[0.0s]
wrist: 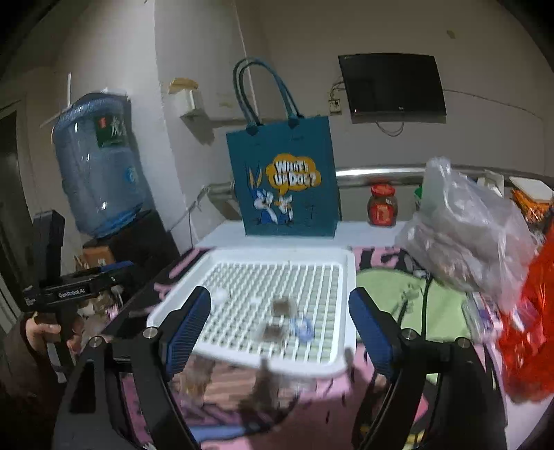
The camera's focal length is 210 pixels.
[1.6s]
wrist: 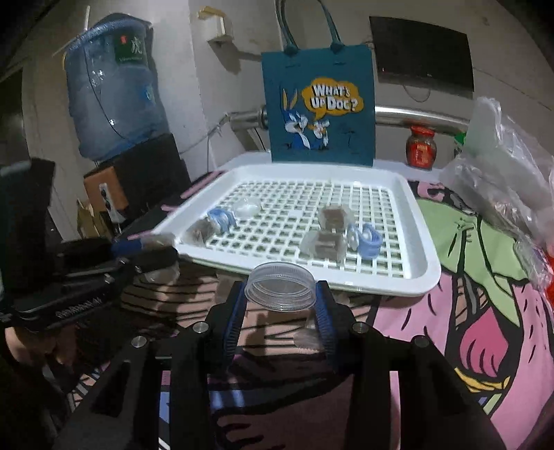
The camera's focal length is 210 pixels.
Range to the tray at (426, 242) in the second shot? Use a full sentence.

Seen from the camera, the tray at (426, 242) in the second shot lies at a depth of 0.167 m.

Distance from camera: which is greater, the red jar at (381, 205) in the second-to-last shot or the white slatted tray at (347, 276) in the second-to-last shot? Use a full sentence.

From the camera's viewpoint, the farther of the red jar at (381, 205) in the second-to-last shot and the white slatted tray at (347, 276) in the second-to-last shot is the red jar.

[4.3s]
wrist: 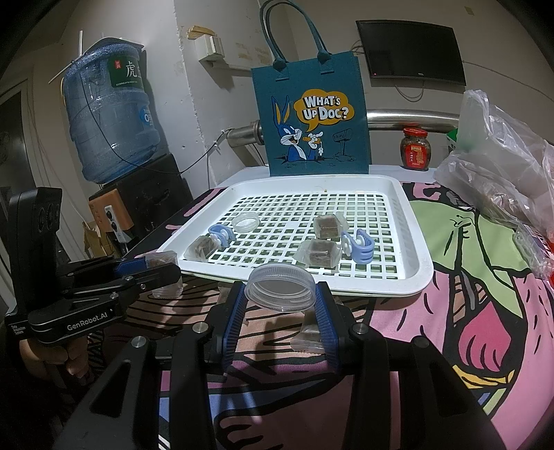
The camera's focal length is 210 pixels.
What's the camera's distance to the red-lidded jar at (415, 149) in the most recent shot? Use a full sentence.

Looking through the camera, the red-lidded jar at (415, 149) in the most recent shot is about 0.398 m away.

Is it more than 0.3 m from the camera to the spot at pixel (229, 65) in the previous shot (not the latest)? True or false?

true

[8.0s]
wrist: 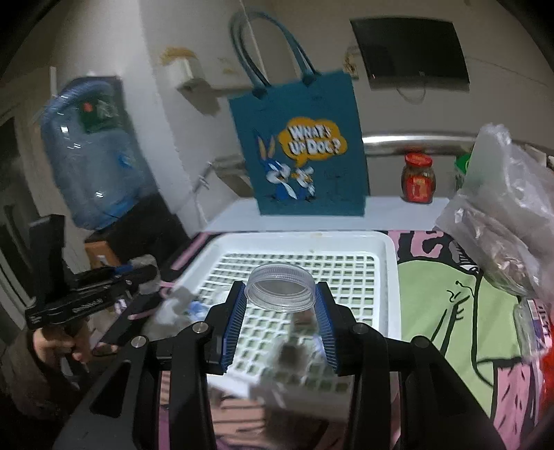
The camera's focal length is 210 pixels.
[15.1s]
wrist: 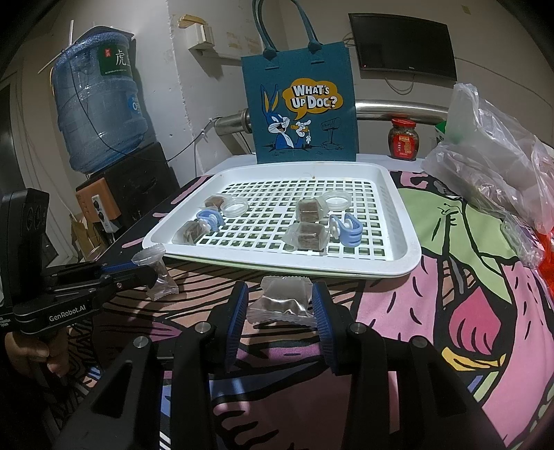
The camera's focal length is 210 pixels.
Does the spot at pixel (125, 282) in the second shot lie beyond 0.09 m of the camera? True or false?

true

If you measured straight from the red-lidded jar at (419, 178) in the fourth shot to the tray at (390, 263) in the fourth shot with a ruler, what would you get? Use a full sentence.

The 3D distance between the red-lidded jar at (419, 178) in the fourth shot and the tray at (390, 263) in the fourth shot comes to 0.242 m.

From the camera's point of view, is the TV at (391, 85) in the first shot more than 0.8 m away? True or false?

true

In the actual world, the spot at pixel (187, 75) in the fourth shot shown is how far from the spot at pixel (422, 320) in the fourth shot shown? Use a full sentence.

Measured point to point, the spot at pixel (187, 75) in the fourth shot shown and the spot at pixel (422, 320) in the fourth shot shown are 0.702 m apart.

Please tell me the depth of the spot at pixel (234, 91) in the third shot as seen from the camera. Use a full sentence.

The z-distance from the camera to the spot at pixel (234, 91) in the third shot is 0.623 m.

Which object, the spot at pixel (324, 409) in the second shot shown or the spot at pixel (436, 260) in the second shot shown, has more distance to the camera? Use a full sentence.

Of the spot at pixel (324, 409) in the second shot shown and the spot at pixel (436, 260) in the second shot shown, the more distant from the viewpoint is the spot at pixel (436, 260) in the second shot shown.

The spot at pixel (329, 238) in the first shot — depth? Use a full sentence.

The camera sees the spot at pixel (329, 238) in the first shot at a depth of 0.514 m.

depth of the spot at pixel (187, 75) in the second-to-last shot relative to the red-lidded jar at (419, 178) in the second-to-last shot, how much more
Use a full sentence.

Measured from the camera, the spot at pixel (187, 75) in the second-to-last shot sits behind the red-lidded jar at (419, 178) in the second-to-last shot by 0.057 m.

